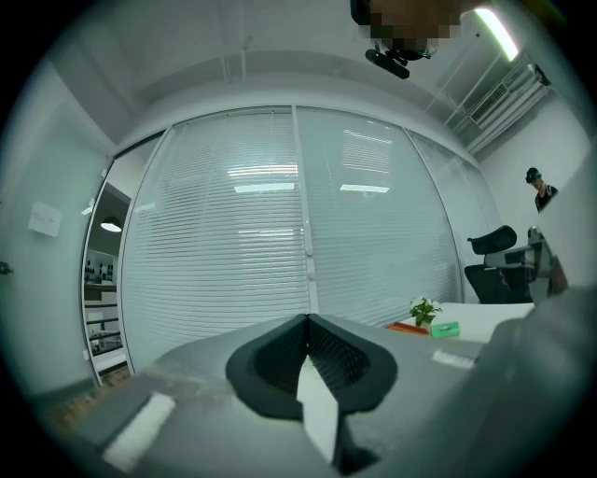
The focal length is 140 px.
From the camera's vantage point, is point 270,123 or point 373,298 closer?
point 373,298

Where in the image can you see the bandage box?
(444, 330)

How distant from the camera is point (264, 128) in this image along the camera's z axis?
787 mm

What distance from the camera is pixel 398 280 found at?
0.607m

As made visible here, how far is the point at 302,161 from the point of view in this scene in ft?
2.341

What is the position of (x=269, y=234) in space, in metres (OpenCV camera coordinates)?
(-0.134, -0.021, 0.604)

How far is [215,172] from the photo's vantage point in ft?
2.195

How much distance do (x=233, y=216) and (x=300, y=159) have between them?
47.0 cm

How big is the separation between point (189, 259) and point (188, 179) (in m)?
0.462

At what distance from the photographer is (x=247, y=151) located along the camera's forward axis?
28.37 inches

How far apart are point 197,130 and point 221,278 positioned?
1.110 m

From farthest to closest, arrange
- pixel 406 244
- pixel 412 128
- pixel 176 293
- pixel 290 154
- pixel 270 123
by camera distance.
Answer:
pixel 412 128, pixel 270 123, pixel 290 154, pixel 406 244, pixel 176 293

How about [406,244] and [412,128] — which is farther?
[412,128]

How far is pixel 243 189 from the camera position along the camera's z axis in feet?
2.144

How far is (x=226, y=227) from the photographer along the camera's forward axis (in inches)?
23.47

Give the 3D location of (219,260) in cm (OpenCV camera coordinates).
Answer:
(-34.6, 8.8, 55.6)

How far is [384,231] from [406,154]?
2.567ft

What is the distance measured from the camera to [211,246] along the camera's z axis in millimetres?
567
